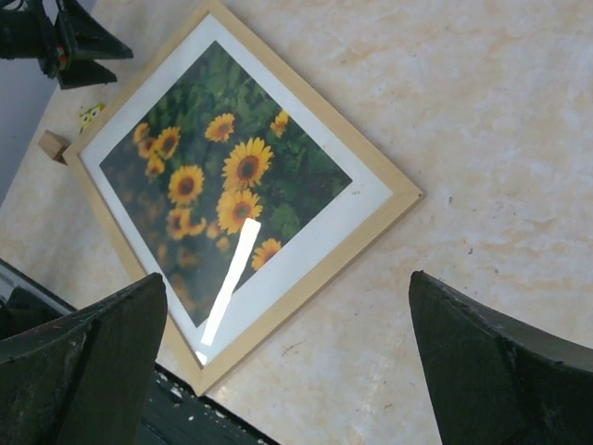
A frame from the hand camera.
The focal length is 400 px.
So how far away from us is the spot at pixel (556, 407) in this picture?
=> 6.5 cm
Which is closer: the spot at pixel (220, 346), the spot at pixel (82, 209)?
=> the spot at pixel (220, 346)
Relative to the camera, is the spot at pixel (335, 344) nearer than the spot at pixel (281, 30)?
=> yes
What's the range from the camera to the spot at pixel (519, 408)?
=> 7.6 cm
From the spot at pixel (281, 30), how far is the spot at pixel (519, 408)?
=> 57.0 cm
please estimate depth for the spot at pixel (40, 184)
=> 68.7 cm
